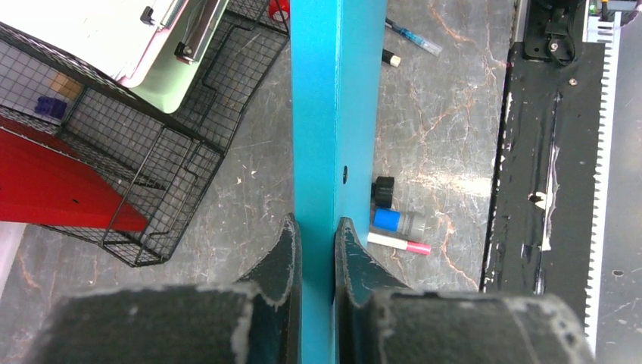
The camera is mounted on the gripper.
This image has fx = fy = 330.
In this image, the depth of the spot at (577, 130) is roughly 16.6 inches.
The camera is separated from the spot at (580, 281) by 15.3 inches.
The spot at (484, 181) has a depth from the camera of 17.0 inches.
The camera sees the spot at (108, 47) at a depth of 11.6 inches.
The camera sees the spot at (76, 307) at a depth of 1.3 inches.
